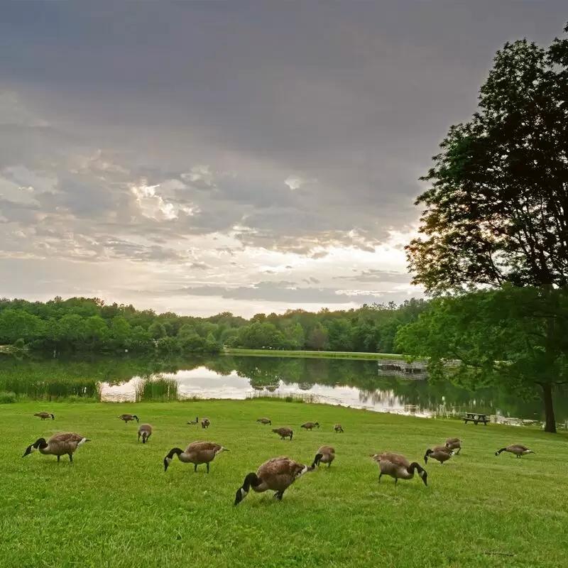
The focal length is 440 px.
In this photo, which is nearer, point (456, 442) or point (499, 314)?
point (456, 442)

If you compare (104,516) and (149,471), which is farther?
(149,471)

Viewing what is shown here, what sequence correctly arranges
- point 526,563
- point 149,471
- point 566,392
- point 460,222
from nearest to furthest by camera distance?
point 526,563
point 149,471
point 460,222
point 566,392

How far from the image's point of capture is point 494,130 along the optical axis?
27047 mm

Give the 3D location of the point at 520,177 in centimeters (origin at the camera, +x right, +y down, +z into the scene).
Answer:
(1455, -654, 2700)

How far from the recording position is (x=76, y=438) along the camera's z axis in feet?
41.5

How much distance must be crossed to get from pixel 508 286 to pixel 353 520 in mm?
24308

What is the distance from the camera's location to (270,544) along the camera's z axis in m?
7.35

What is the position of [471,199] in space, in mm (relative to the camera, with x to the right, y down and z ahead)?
(12896, -5799, 30188)

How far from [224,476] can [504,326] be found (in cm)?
2657

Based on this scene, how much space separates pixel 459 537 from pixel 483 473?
24.2 ft

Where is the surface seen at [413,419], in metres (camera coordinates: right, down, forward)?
(11.15, 11.64, 37.69)

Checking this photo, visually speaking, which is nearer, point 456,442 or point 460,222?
point 456,442

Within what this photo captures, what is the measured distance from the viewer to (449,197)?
105 ft

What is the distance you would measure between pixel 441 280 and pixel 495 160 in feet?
34.6

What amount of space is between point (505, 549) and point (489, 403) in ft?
184

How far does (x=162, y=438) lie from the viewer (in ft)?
64.1

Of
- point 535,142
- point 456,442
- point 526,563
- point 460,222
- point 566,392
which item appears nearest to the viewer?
point 526,563

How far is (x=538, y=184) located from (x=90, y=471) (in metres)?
28.0

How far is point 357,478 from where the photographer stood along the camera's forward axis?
40.3ft

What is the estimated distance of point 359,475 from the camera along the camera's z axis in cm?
1265

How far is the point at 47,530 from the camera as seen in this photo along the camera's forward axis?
747 cm

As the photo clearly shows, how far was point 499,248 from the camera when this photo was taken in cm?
3144
